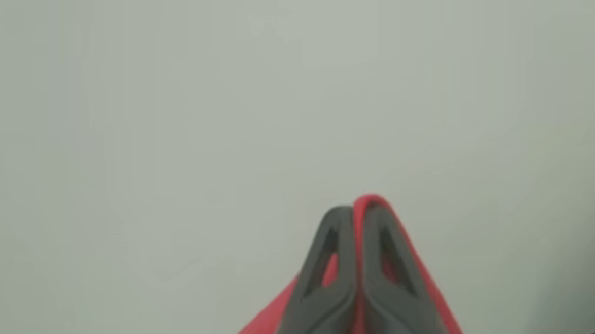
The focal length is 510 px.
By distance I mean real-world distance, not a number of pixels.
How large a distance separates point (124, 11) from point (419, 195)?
0.283 metres

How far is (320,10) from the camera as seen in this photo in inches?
14.55

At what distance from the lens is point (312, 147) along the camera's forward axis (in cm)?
41.1

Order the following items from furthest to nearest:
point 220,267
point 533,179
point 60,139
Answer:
point 533,179 > point 220,267 > point 60,139

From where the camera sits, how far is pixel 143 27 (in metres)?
0.348

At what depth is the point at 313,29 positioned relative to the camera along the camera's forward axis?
0.374 metres

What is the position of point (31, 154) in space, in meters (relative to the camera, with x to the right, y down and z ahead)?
(-0.179, -0.008, 0.364)

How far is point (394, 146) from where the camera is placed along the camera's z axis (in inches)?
16.87

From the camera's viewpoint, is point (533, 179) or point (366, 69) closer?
point (366, 69)

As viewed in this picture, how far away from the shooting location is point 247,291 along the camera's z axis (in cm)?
44.9

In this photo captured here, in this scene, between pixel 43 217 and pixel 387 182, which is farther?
pixel 387 182

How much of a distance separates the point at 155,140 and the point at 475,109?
26.8 centimetres

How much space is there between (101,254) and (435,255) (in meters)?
0.297

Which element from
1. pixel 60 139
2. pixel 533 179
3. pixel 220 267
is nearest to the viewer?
pixel 60 139

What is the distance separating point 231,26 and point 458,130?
0.217 metres

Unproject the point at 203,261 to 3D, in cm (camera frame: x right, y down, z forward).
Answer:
(-7.5, 7.8, 42.8)

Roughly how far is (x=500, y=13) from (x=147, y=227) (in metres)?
0.336

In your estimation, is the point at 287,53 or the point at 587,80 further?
the point at 587,80

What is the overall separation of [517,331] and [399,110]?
1.092 ft

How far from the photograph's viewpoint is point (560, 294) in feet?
1.842

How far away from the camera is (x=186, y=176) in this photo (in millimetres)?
396

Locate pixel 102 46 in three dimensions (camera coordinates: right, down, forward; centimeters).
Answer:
(-12.7, -8.0, 34.7)

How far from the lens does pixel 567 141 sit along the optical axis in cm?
47.4
